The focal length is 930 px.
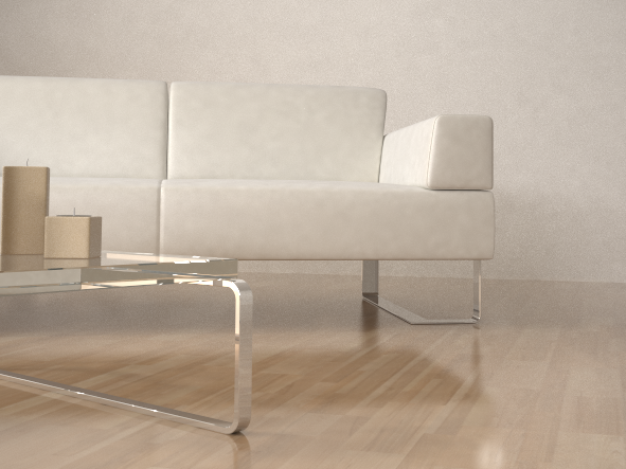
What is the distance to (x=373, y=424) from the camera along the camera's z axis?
1.43m

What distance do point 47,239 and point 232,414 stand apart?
1.31 ft

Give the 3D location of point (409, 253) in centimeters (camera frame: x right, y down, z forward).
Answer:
(25, 5, 245)

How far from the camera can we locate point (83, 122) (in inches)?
116

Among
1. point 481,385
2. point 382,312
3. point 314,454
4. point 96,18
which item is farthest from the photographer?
point 96,18

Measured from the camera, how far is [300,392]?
1.67 m

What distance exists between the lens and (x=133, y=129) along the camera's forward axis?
9.72 feet

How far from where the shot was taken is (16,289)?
112 centimetres

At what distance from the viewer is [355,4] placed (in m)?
4.39

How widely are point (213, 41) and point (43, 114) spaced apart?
181 cm

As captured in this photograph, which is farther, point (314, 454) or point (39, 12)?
point (39, 12)

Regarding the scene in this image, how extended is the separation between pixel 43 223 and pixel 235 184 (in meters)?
0.98

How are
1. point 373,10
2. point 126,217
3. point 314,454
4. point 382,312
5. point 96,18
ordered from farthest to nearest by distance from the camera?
point 96,18, point 373,10, point 382,312, point 126,217, point 314,454

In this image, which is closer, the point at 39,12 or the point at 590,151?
the point at 590,151

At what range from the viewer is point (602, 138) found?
407cm

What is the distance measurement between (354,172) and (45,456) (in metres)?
1.91

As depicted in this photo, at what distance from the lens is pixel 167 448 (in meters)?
1.29

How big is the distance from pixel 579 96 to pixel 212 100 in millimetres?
1874

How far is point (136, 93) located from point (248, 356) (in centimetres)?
182

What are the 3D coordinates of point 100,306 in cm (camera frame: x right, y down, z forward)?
(-68, 23, 304)

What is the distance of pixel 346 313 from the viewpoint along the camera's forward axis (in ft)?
9.36

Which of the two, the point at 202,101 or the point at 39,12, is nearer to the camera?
the point at 202,101

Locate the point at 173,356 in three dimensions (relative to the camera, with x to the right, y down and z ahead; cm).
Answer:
(-30, 26, 206)
